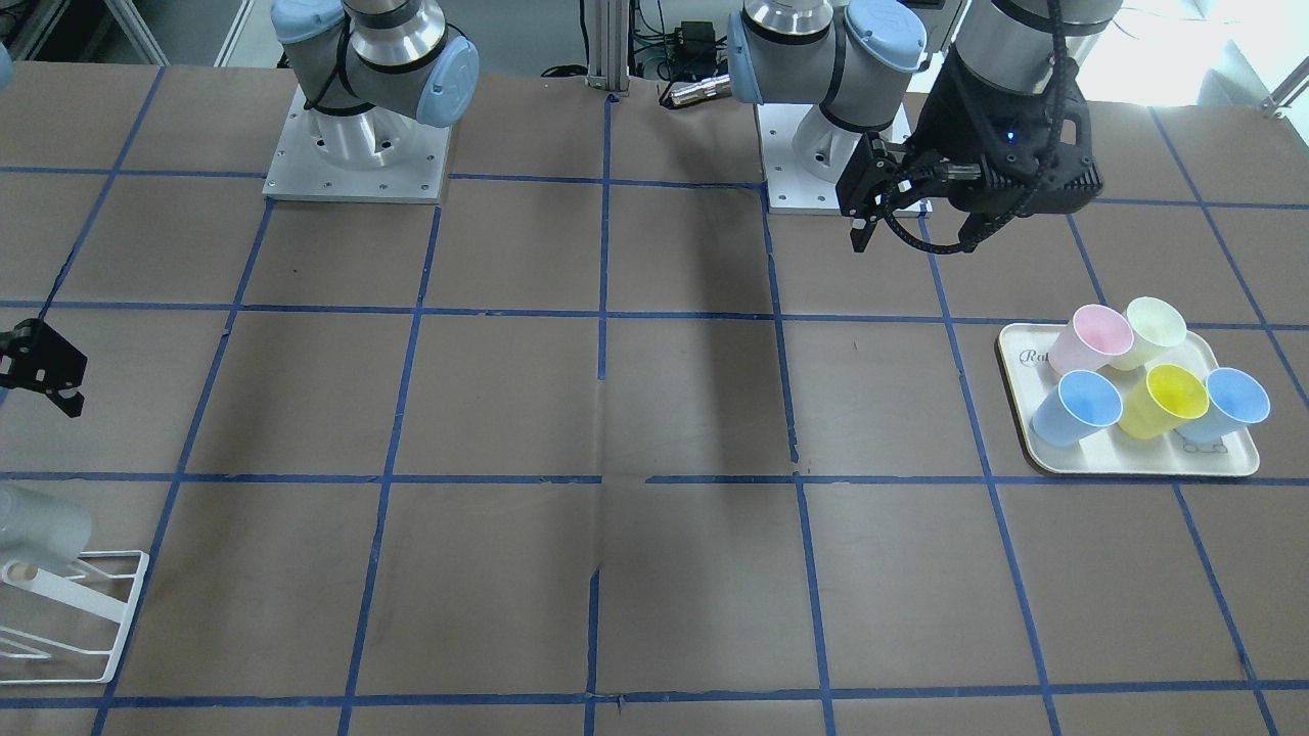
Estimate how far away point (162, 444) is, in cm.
84.8
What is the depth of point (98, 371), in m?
0.893
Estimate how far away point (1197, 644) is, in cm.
79.4
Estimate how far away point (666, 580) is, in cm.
79.7
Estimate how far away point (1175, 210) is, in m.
1.112
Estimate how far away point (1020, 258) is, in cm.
105.2
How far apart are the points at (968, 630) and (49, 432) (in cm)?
108.7
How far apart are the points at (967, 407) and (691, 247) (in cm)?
43.4
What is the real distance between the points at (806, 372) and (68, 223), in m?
1.047
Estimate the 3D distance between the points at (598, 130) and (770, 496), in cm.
65.4
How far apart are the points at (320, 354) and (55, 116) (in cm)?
65.6
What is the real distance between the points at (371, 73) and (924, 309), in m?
0.787
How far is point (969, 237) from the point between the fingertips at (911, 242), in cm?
4.5
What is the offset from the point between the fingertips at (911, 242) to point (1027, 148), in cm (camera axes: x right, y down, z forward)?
0.3, -2.1, -17.7
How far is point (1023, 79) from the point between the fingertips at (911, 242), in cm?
18.4
